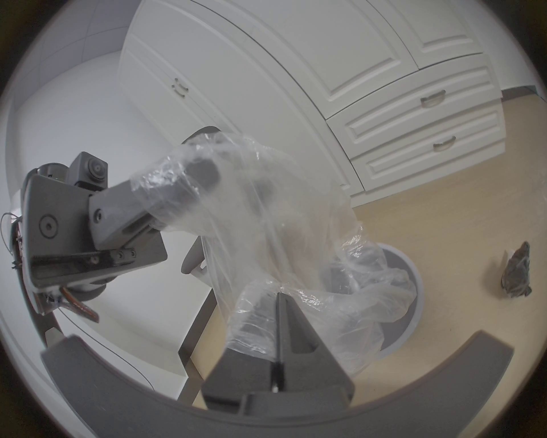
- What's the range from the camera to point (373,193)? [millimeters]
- Roughly 612 millimeters
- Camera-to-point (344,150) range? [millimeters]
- Roughly 518 millimeters
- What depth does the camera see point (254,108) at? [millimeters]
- Roughly 520 millimeters
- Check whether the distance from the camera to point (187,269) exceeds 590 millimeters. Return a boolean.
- False
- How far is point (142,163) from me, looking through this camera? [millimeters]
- Roughly 737 millimeters
